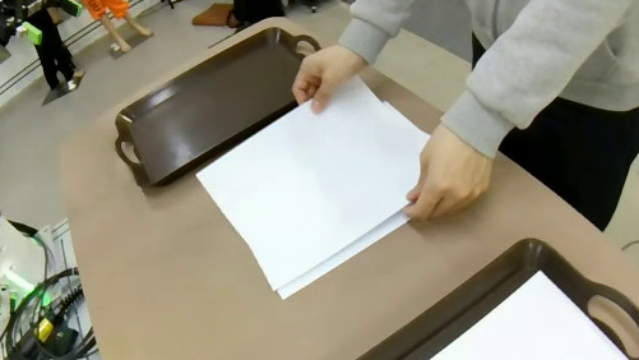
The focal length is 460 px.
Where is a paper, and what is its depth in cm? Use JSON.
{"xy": [314, 181], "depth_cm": 63.7}
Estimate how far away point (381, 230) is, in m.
0.558
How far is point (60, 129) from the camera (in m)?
2.877
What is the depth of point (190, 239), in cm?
63.9
